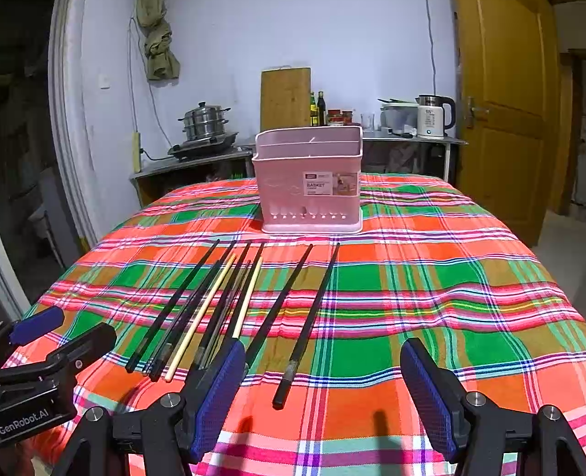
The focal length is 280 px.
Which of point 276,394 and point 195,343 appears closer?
point 276,394

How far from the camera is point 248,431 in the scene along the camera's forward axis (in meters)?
0.138

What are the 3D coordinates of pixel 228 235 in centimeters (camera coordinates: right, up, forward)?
(-9.5, 0.5, 41.0)

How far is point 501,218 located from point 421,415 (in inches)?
75.92

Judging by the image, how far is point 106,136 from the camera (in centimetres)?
117.6

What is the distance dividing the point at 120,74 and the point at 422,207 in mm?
1680

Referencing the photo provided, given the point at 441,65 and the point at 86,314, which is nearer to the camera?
the point at 86,314

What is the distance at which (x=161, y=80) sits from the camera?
1.590m

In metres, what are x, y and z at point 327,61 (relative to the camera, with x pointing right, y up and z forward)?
(0.182, 1.124, 1.515)

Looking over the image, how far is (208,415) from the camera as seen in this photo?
6.9 centimetres

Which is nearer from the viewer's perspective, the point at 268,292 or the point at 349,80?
the point at 268,292

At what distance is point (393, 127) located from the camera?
151.5 cm

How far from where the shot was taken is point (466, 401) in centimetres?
6.1

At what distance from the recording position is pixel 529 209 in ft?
4.680

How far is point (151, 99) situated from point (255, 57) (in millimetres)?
705

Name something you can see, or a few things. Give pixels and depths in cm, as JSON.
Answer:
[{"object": "plaid tablecloth", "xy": [437, 285], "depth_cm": 25.7}, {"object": "pink basket", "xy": [309, 180], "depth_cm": 36.5}, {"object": "chopsticks", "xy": [240, 303], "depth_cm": 26.8}]

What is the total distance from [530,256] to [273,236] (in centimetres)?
35.3

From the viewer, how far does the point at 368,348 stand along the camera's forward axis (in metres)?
0.196
